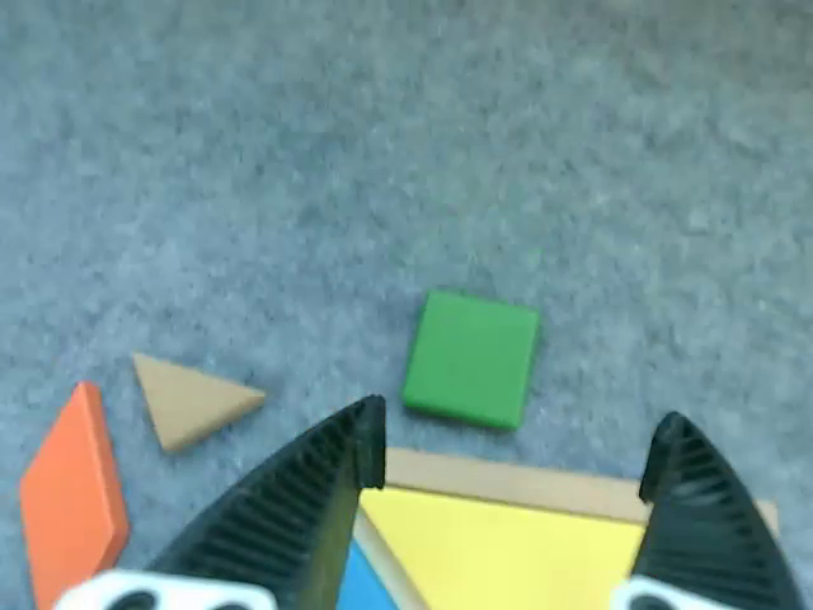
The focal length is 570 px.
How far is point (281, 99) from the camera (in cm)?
21.9
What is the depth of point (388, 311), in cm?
18.5
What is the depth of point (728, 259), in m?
0.180
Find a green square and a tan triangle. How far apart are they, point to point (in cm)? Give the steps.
Green square: pixel (473, 348), depth ~ 16.8 cm
Tan triangle: pixel (191, 403), depth ~ 17.3 cm
Offset across the image ~ 8.6 cm
Depth offset = 17.3 - 16.8 = 0.5 cm
Total distance = sqrt(offset across the image**2 + depth offset**2) = sqrt(8.6**2 + 0.5**2) = 8.6 cm
